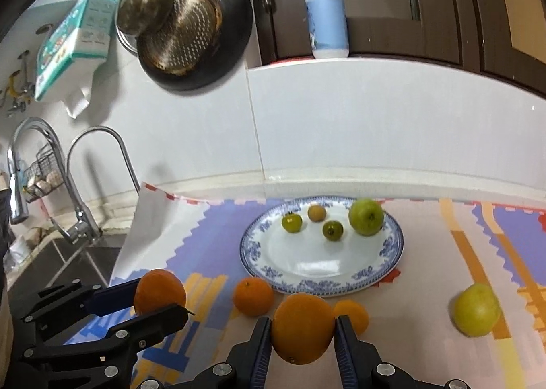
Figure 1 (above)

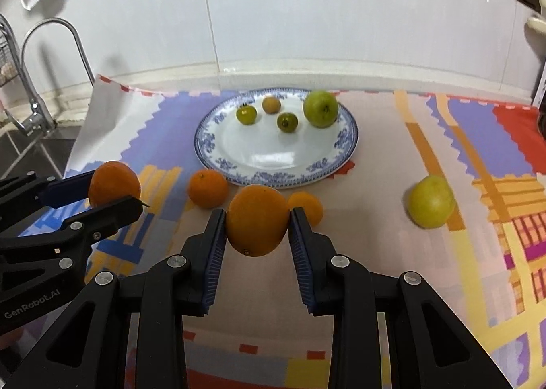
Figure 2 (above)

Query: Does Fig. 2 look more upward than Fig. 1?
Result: no
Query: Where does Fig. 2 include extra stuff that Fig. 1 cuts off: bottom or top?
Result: bottom
